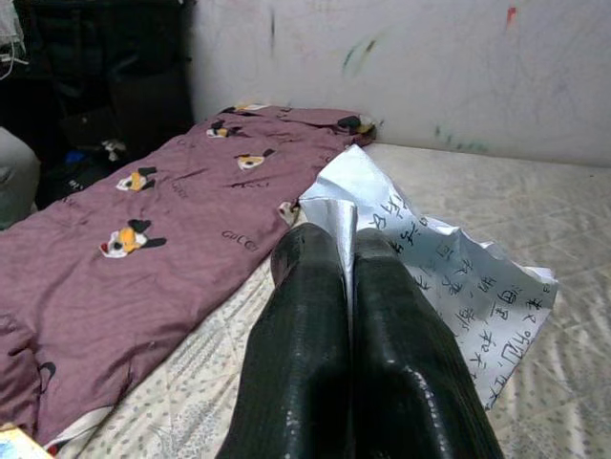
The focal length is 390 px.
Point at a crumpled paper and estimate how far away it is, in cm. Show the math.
Pixel: (450, 259)
Opposite edges: (343, 152), (527, 349)
Size in pixels = √((527 − 343)² + (349 − 152)²) = 270 px
Actual size ≈ 7.4 cm
Depth = focal length × actual size / size in pixels = 390 × 7.4 / 270 = 10.7 cm
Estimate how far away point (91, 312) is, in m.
0.639
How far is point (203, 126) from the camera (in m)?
1.406
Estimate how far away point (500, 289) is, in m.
0.106
